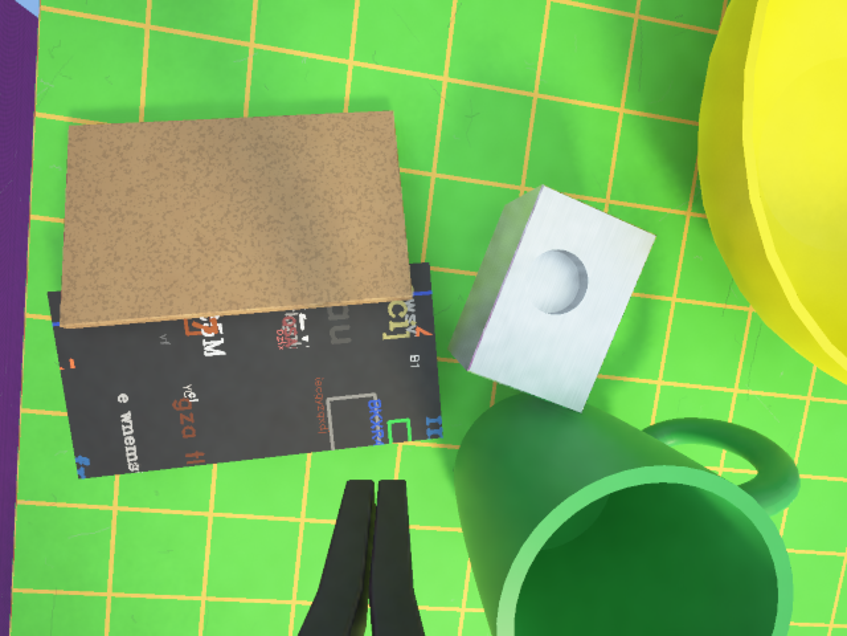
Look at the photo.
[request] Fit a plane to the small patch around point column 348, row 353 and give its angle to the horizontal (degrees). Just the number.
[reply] 0
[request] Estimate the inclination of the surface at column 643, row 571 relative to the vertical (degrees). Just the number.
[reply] 2
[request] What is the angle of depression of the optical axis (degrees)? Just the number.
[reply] 82
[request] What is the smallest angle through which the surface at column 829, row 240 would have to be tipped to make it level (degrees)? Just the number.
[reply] 0
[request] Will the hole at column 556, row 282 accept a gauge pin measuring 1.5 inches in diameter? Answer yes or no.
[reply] No.
